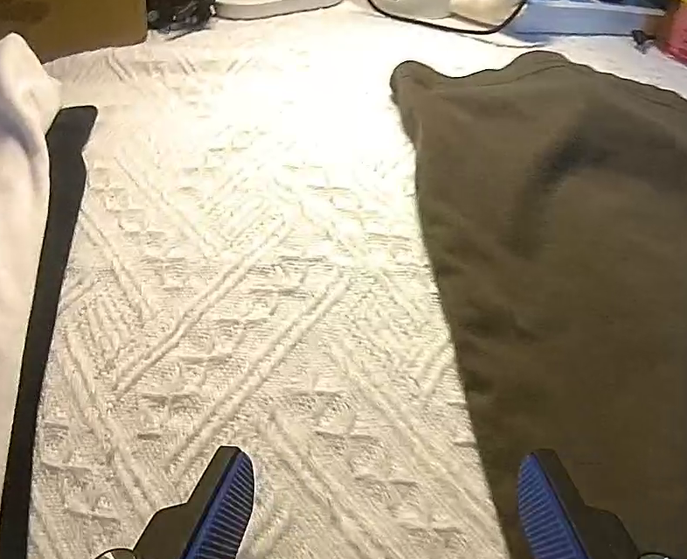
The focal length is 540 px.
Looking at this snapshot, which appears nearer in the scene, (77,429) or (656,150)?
(77,429)

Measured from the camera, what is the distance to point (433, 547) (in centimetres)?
12.7

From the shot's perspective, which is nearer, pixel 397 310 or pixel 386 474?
pixel 386 474

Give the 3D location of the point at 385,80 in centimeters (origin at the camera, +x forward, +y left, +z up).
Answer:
(28.1, -2.2, 10.9)

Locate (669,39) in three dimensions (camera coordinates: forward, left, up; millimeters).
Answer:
(370, -273, 214)

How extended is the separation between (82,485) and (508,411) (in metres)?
0.125

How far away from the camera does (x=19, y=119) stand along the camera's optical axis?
190 millimetres

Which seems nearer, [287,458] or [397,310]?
[287,458]

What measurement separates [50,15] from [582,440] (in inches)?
13.18

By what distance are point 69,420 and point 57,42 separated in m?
0.241

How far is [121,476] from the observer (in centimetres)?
13.4

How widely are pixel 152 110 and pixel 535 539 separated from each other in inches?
9.68

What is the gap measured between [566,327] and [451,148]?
0.093 meters

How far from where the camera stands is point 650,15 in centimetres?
38.0

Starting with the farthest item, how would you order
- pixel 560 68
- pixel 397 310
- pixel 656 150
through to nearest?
pixel 560 68 → pixel 656 150 → pixel 397 310

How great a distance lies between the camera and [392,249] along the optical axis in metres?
0.196

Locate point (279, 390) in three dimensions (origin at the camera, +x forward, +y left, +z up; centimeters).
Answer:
(15.6, 1.9, -3.2)

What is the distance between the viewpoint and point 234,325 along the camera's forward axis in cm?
16.9

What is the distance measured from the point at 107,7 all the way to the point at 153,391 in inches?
9.64

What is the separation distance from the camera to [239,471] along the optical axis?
111mm

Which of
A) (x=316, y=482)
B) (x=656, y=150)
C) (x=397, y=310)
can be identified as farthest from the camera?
(x=656, y=150)

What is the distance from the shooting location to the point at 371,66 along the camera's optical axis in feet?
0.955

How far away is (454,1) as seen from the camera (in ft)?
1.142
